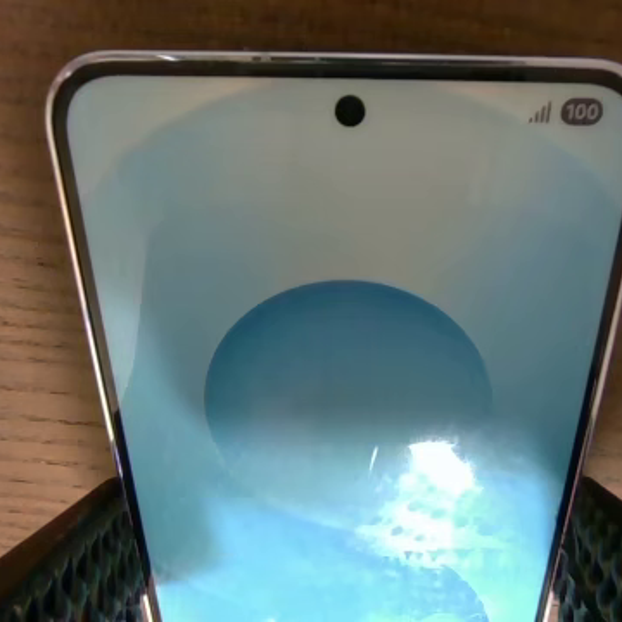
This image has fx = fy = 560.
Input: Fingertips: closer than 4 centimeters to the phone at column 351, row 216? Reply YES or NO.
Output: NO
